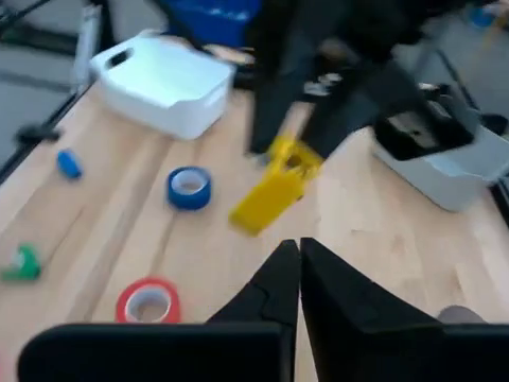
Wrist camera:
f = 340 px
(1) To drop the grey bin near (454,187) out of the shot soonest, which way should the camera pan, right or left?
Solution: Left.
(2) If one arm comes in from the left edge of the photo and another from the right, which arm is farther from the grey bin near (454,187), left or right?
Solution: Left.
